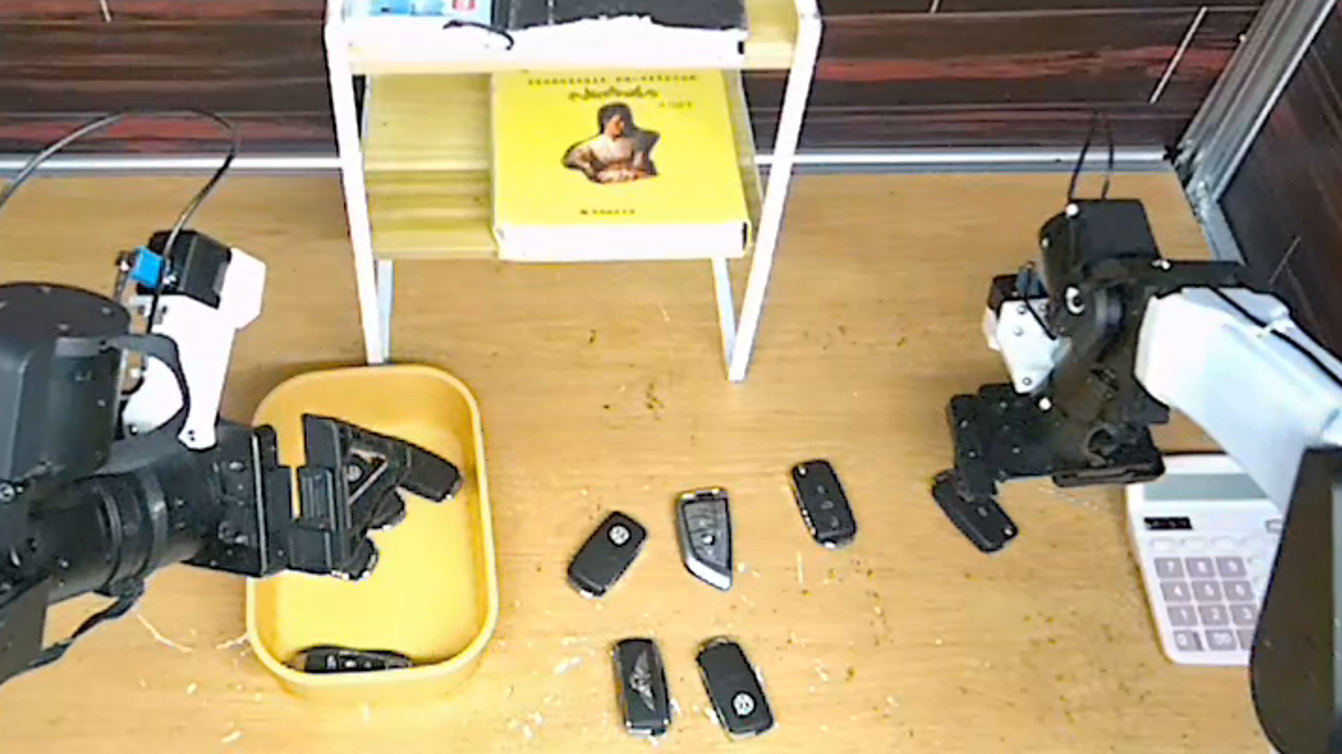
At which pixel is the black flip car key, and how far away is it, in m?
(604, 555), 0.981 m
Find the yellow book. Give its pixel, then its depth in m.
(592, 160), 0.967 m
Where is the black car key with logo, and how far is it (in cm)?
(733, 687), 91.4 cm
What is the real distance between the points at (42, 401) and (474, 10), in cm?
43.1
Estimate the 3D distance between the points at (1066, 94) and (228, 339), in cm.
90.1
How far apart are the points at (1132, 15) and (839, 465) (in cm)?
46.9
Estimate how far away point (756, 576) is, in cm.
98.1
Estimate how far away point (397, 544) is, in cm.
99.3
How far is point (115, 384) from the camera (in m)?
0.516
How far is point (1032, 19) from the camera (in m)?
1.143
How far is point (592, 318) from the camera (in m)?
1.122
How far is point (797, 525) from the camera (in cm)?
100.4
